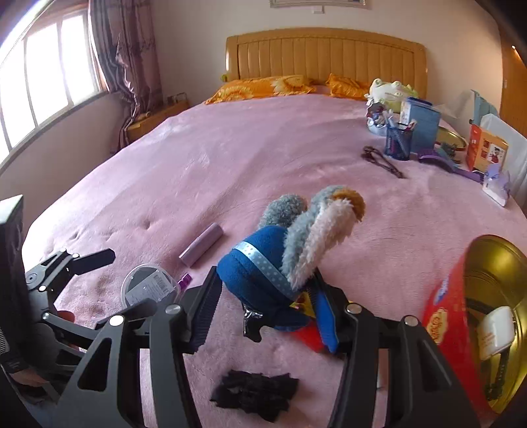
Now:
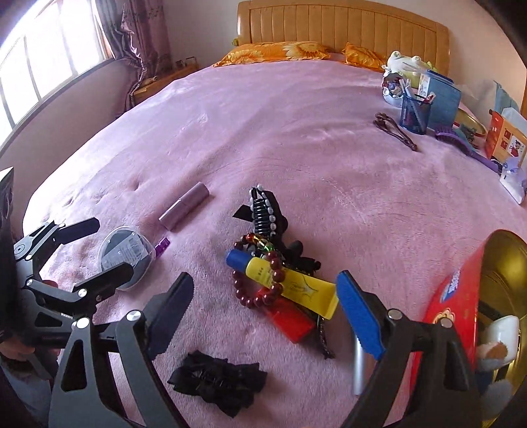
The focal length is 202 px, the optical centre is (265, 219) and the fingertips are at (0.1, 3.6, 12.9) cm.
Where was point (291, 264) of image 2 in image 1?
[308, 289]
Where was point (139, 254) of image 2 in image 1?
[166, 289]
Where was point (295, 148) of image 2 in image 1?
[297, 188]
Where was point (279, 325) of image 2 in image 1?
[302, 340]
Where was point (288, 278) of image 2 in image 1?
[308, 299]
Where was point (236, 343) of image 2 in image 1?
[267, 360]
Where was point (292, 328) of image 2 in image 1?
[314, 341]
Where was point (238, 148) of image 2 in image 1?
[244, 189]
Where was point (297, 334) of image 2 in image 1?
[320, 345]
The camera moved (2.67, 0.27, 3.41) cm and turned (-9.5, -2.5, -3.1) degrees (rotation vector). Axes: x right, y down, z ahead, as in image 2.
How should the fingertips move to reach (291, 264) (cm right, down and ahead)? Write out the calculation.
Same point in image 1: (308, 289)
Lens distortion: too large to triangulate
Depth by eye ≈ 16.5 cm
Right of the camera = (x − centre x) × depth / focal length = (291 − 265) × 16.5 / 202 = 2.1 cm
Down from the camera = (y − centre y) × depth / focal length = (264 − 219) × 16.5 / 202 = 3.7 cm
Offset = (right, down, depth) − fingertips = (2.1, 3.7, 16.5) − (0.1, 3.6, 12.9) = (2.0, 0.1, 3.6) cm
Between the fingers? no
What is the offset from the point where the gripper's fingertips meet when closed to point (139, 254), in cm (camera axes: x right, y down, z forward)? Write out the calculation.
Same point in image 1: (166, 289)
Lens distortion: too large to triangulate
Depth by eye ≈ 18.7 cm
Right of the camera ≈ -13.7 cm
Down from the camera ≈ 3.8 cm
Offset = (right, down, depth) − fingertips = (-13.7, 3.8, 18.7) − (0.1, 3.6, 12.9) = (-13.8, 0.2, 5.8) cm
Between the fingers? no
